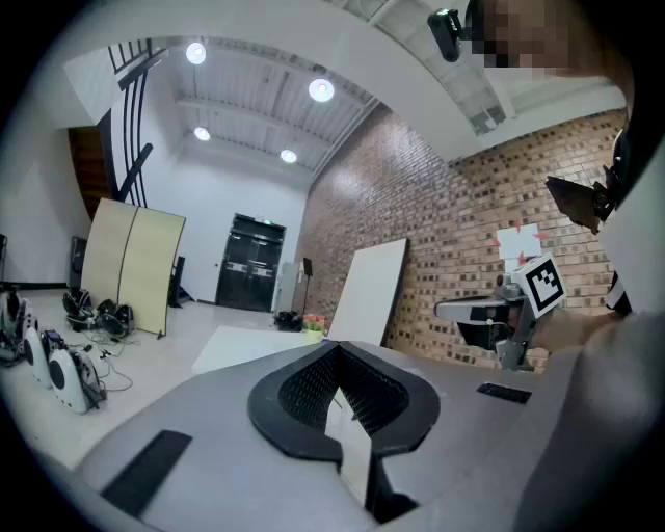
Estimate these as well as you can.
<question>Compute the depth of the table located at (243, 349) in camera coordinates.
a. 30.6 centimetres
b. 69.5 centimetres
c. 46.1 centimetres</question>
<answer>b</answer>
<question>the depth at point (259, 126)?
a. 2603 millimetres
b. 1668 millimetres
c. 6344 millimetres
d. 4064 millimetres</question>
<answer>d</answer>
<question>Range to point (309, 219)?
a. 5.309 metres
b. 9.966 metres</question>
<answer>a</answer>
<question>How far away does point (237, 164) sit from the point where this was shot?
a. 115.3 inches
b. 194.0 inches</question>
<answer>b</answer>
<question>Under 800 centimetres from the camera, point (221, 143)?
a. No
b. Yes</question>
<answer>b</answer>
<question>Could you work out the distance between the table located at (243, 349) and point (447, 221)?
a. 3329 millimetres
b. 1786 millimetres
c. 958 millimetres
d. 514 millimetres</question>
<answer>b</answer>
